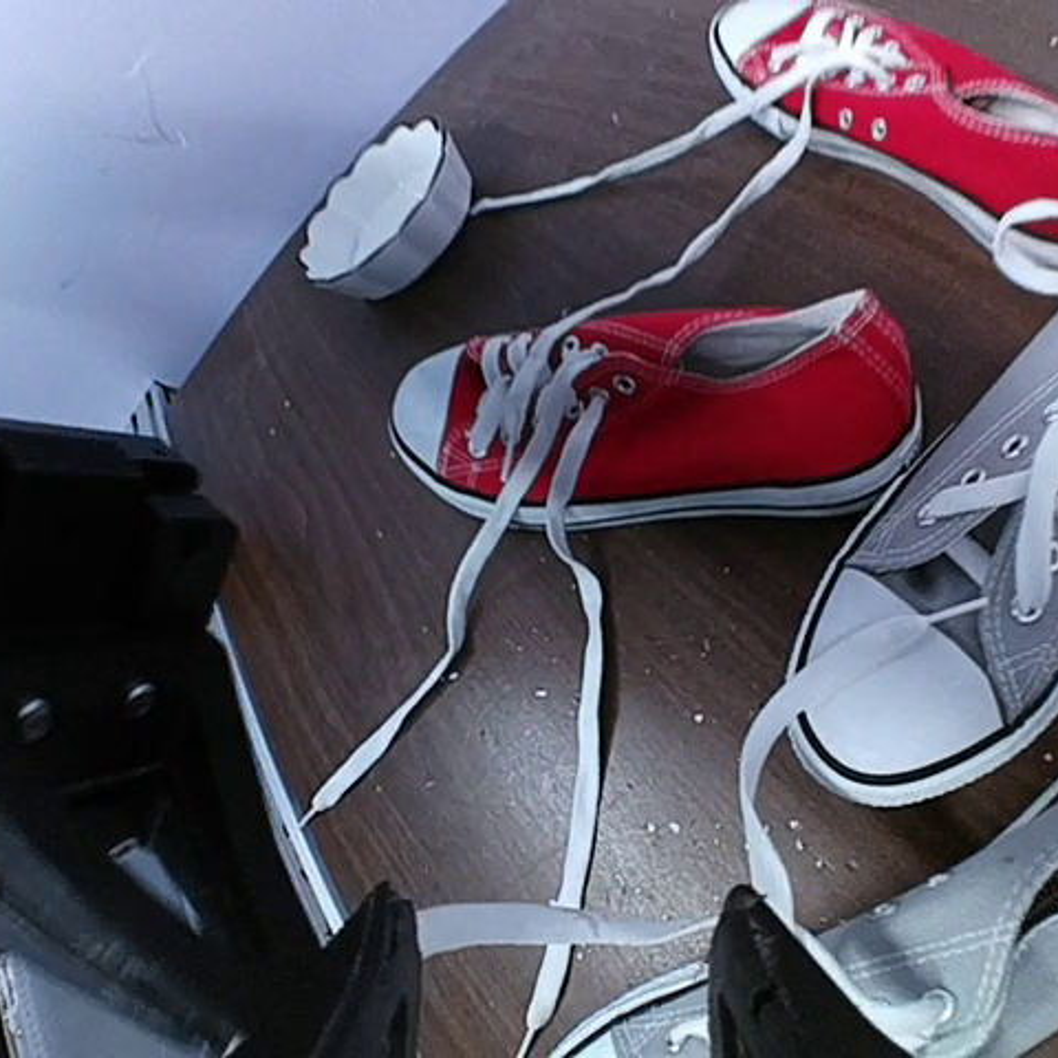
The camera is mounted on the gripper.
For a narrow frame that holds only half the photo, left or right, which half should go in so the red sneaker at (721, 408) is excluded?

left

If you walked around to the far side and faced the camera, would the red sneaker at (721, 408) be on your left or right relative to the grey shoe at (1010, 538)?

right

